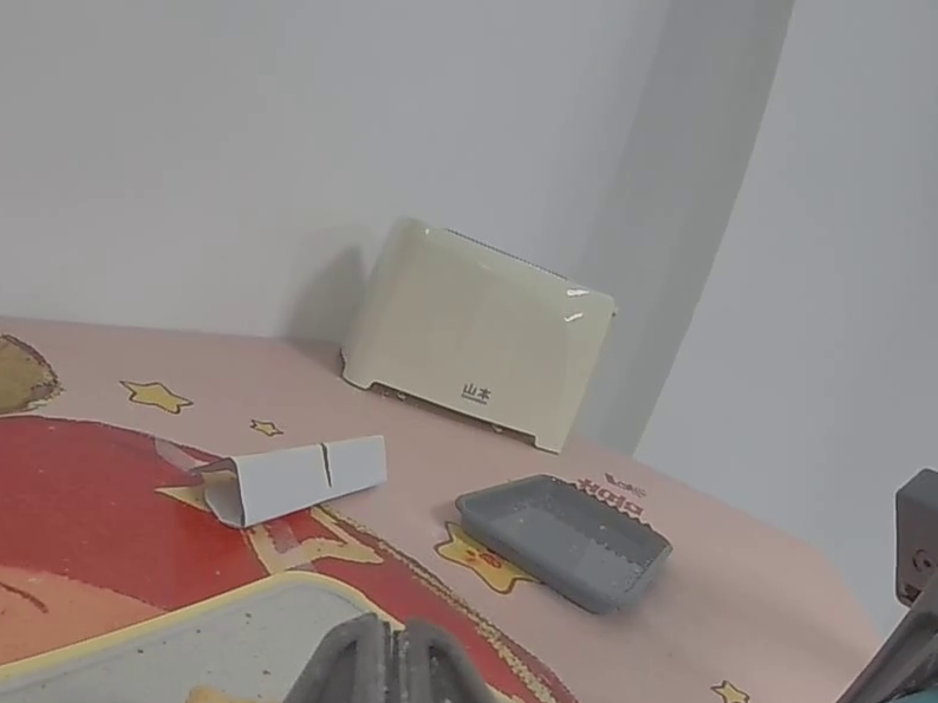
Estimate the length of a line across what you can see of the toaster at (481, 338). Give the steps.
Physical size ≈ 23.1 cm
Edge pixels: (367, 294), (588, 379)
Apparent size = sqrt((588 - 367)^2 + (379 - 294)^2) = 237 px
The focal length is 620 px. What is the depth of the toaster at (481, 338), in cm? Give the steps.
Depth = focal length * physical size / apparent size = 620 * 23.1 / 237 = 60.4 cm
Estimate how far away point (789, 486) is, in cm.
118.8
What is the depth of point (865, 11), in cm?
113.6
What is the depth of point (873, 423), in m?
1.11
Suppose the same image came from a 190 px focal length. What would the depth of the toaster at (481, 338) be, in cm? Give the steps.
Depth = focal length * physical size / apparent size = 190 * 23.1 / 237 = 18.5 cm
